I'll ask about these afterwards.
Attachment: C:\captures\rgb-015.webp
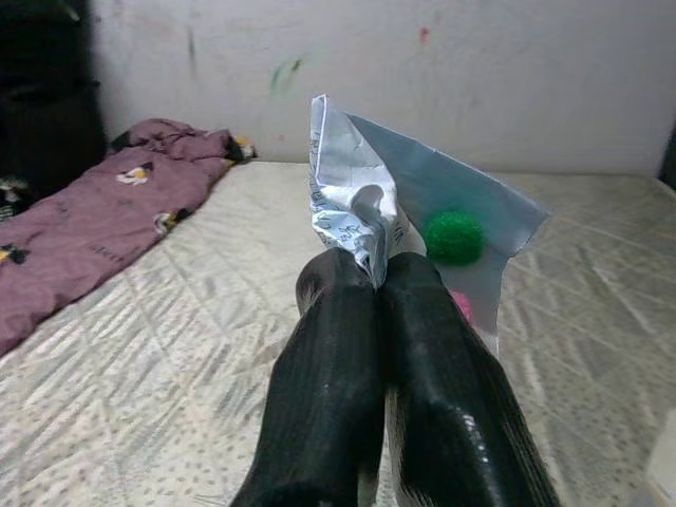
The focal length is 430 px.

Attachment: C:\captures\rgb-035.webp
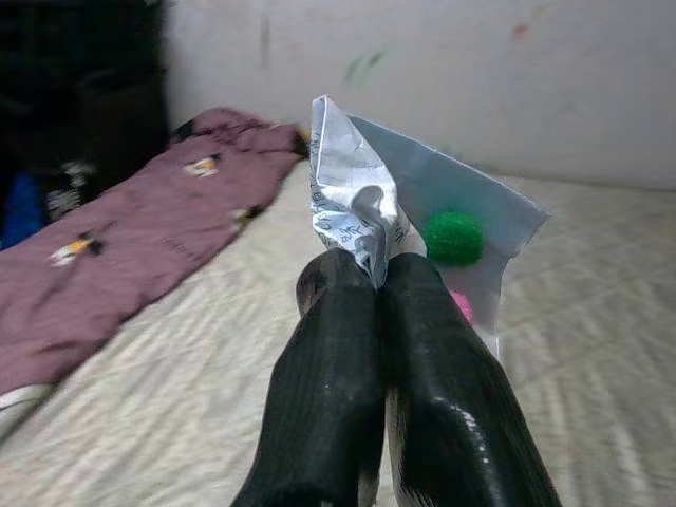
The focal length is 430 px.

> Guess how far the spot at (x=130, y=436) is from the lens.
Approximately 51.3 centimetres.
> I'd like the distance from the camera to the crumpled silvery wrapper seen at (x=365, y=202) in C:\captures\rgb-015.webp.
Approximately 9.7 centimetres.
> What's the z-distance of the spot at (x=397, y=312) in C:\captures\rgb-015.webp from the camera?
Approximately 7.3 centimetres.
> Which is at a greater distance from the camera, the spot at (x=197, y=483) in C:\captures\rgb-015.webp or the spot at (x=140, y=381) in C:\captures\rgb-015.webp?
The spot at (x=140, y=381) in C:\captures\rgb-015.webp.
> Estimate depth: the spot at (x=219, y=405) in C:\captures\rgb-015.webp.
Approximately 56.1 centimetres.
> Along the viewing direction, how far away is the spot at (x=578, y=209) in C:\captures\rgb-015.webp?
Approximately 102.5 centimetres.
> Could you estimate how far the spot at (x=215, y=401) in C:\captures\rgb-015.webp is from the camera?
Approximately 56.5 centimetres.
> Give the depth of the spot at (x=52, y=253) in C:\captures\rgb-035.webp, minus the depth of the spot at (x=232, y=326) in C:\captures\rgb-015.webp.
15.4 centimetres.
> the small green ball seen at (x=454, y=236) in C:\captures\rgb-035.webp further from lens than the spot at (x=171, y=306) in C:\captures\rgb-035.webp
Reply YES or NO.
NO.
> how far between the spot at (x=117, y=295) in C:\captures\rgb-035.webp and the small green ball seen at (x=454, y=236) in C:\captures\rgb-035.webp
Approximately 71.0 centimetres.
